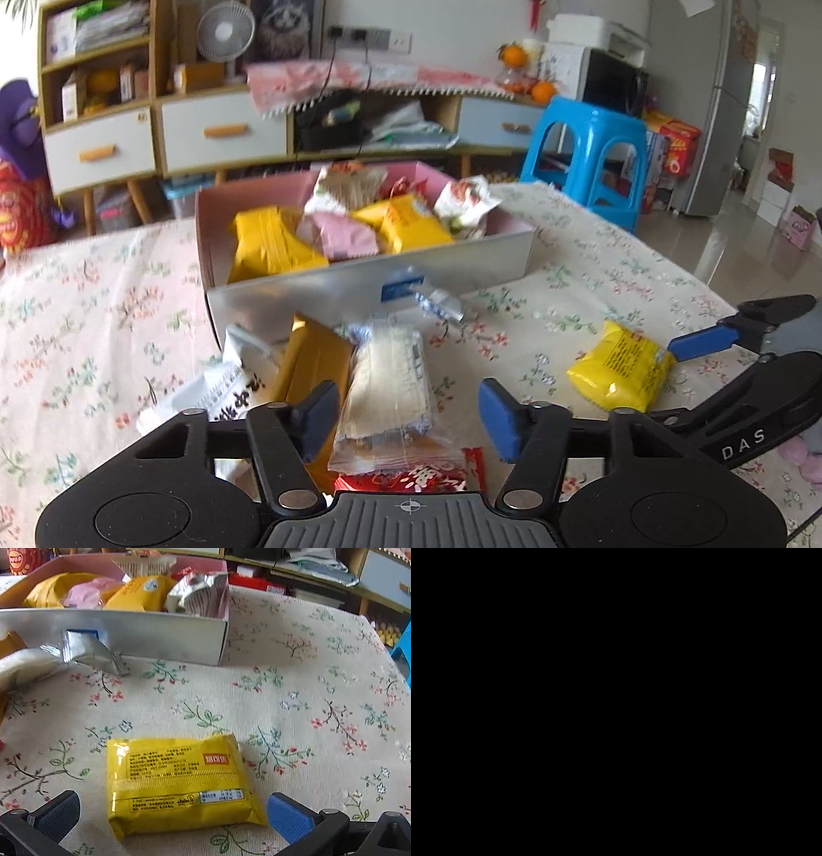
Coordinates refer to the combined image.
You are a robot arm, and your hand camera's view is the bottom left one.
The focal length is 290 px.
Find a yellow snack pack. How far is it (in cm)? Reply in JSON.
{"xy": [179, 785], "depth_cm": 14.8}
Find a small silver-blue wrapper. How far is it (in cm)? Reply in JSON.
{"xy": [93, 651], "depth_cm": 21.7}
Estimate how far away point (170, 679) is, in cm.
23.6
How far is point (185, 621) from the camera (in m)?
0.223
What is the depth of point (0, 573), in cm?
136.4
